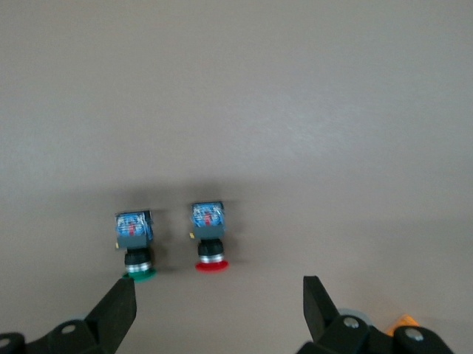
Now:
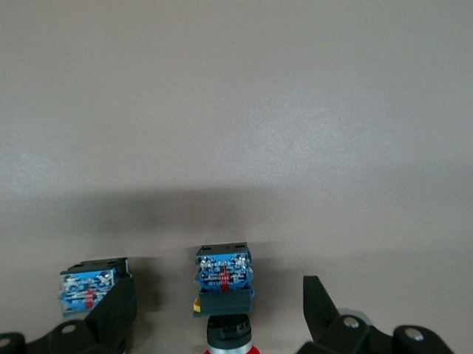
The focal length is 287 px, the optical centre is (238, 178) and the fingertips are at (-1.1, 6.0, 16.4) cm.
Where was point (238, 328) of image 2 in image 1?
[214, 245]
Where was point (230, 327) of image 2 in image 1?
[210, 245]
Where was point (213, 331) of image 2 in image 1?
[201, 248]
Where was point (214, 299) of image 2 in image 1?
[202, 229]
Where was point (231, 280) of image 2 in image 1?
[211, 220]
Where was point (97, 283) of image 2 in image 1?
[136, 221]
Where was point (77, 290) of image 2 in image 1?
[124, 225]
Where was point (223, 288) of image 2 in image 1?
[207, 224]
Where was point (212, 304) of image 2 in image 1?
[200, 231]
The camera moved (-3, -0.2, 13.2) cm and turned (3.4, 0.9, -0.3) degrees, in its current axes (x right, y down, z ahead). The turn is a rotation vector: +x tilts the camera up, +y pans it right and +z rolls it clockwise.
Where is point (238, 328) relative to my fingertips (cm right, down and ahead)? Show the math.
In image 1: (214, 245)
Lens distortion: small
Corrected for the turn = (214, 245) rotated by (-3.4, -0.9, 0.3) degrees = (209, 263)
Parallax in y = 263 − 328 = -65 px
Pixels from centre = 263 − 178 = 85 px
Depth = (focal length × move down − pixels from centre × move ahead) ÷ parallax = (287 × (-0.2) − 85 × 13.2) ÷ (-65) = (-57.4 − 1122) ÷ (-65) = -1179.4 ÷ (-65) = 18.1 cm
Right of the camera = (x − centre x) × depth ÷ focal length = (238 − 238) × 18.1 ÷ 287 = 0.0 cm
Down from the camera = (y − centre y) × depth ÷ focal length = (328 − 178) × 18.1 ÷ 287 = 9.5 cm
Offset = (right, down, depth) − fingertips = (0.0, 9.5, 18.1) − (-1.1, 6.0, 16.4) = (1.1, 3.5, 1.7) cm
Between the fingers? no
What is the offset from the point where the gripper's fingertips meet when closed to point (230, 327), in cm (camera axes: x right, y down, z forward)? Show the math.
In image 1: (210, 245)
Lens distortion: small
Corrected for the turn = (210, 245) rotated by (-3.4, -0.9, 0.3) degrees = (205, 263)
Parallax in y = 263 − 327 = -64 px
Pixels from centre = 263 − 178 = 85 px
Depth = (focal length × move down − pixels from centre × move ahead) ÷ parallax = (287 × (-0.2) − 85 × 13.2) ÷ (-64) = (-57.4 − 1122) ÷ (-64) = -1179.4 ÷ (-64) = 18.4 cm
Right of the camera = (x − centre x) × depth ÷ focal length = (230 − 238) × 18.4 ÷ 287 = -0.5 cm
Down from the camera = (y − centre y) × depth ÷ focal length = (327 − 178) × 18.4 ÷ 287 = 9.6 cm
Offset = (right, down, depth) − fingertips = (-0.5, 9.6, 18.4) − (-1.1, 6.0, 16.4) = (0.6, 3.6, 2.0) cm
Between the fingers? no
